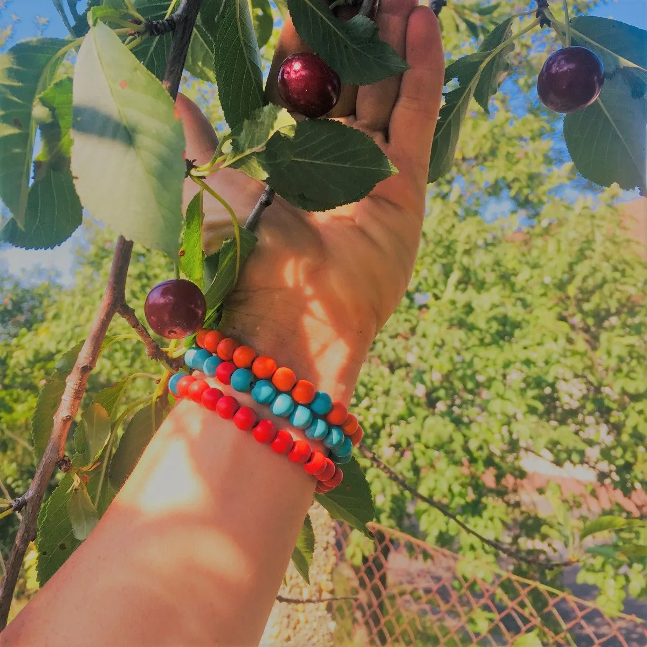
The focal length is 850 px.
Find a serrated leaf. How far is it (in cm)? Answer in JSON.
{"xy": [126, 145], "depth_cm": 23.2}
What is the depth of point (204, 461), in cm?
30.0
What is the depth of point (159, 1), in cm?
33.5
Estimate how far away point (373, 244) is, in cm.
35.0
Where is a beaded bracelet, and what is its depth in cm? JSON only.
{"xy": [276, 391], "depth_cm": 31.0}
